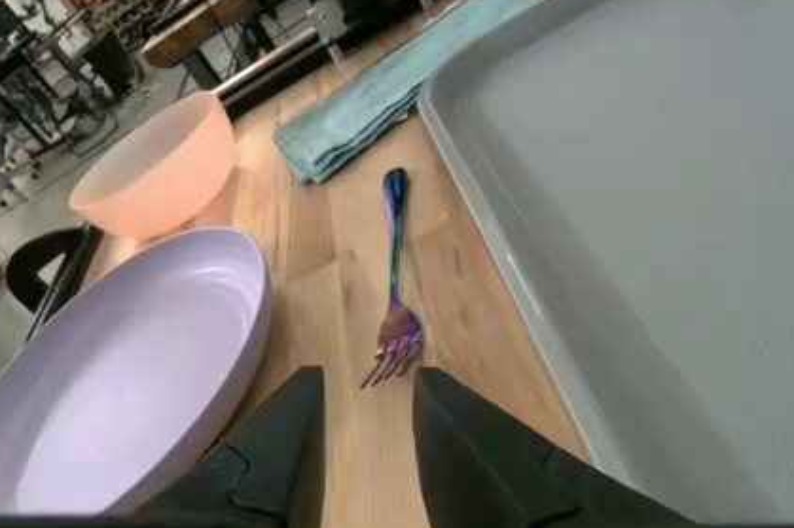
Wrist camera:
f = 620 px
sideways and up-down TCP shift to the lavender plate near (x=112, y=400): Left 149 millimeters, down 149 millimeters.
the handle near (x=398, y=176) lateral side relative to the gripper: Right.
TCP to the handle near (x=398, y=176) along tool axis: 312 millimeters.
